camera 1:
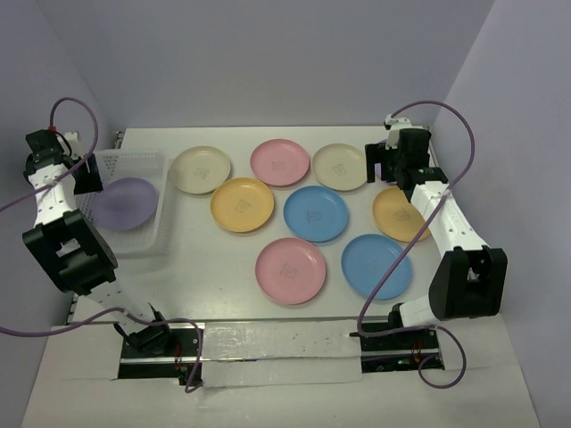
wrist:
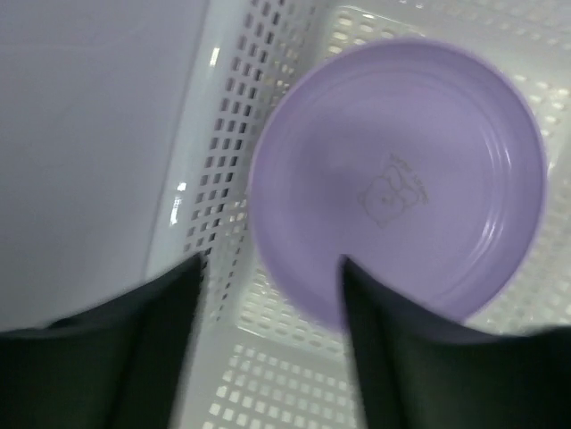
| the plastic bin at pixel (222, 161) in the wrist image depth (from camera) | 20.3 cm |
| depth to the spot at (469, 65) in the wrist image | 22.3 cm |
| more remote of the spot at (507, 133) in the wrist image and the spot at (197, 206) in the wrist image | the spot at (507, 133) in the wrist image |
